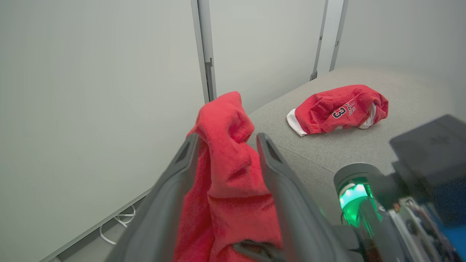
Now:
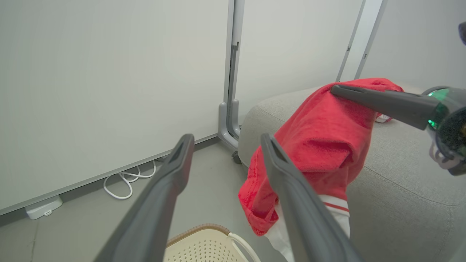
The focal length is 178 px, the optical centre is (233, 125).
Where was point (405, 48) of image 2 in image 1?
[375, 31]
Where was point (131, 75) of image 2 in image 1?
[104, 120]
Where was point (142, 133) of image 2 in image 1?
[129, 173]
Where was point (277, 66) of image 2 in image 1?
[254, 72]
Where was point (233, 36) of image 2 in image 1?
[205, 53]
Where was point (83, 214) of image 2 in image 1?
out of view
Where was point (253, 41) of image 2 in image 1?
[226, 53]
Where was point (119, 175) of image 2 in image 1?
[115, 218]
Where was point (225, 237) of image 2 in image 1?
out of view
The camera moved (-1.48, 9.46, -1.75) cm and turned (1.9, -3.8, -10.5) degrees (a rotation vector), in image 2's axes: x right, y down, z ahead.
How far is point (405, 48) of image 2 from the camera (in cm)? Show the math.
In image 1: (375, 31)
Lens distortion: too large to triangulate
Estimated depth ≈ 104.4 cm
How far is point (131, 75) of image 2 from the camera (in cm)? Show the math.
In image 1: (104, 120)
Lens distortion: small
With the camera's turn undone = (104, 120) rotated by (-1.9, 3.8, 10.5) degrees = (124, 105)
Parallax in y = 105 − 75 = 30 px
Pixels from centre = 105 − 125 = -20 px
Depth = (focal length × move down − pixels from centre × move ahead) / parallax = (178 × 9.46 − (-20) × (-1.75)) / 30 = (1683.88 − 35) / 30 = 1648.88 / 30 = 55.0 cm
